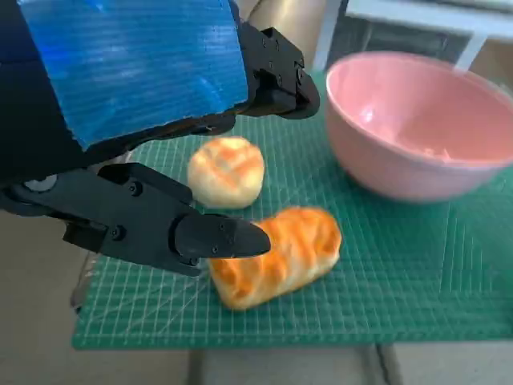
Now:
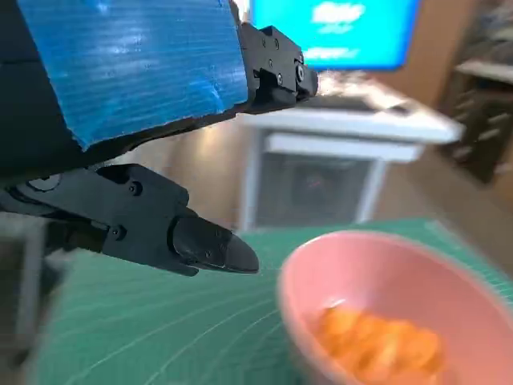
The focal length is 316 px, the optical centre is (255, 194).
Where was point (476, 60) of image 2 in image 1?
out of view
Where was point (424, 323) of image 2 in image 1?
[462, 138]
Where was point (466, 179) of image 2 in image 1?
out of view
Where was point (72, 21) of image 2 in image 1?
on the gripper
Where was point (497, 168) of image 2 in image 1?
out of view
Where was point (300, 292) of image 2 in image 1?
[355, 97]
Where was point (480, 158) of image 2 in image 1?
out of view
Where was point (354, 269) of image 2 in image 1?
[410, 90]
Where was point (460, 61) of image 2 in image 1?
out of view
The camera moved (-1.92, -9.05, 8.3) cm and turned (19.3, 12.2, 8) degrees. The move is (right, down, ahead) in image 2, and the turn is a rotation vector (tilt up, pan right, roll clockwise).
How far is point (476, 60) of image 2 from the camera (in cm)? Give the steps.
Same point in image 1: out of view, so can't triangulate
Depth by eye ≈ 258.3 cm
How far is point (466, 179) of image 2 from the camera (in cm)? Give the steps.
Same point in image 1: out of view, so can't triangulate
Depth by eye ≈ 258.9 cm
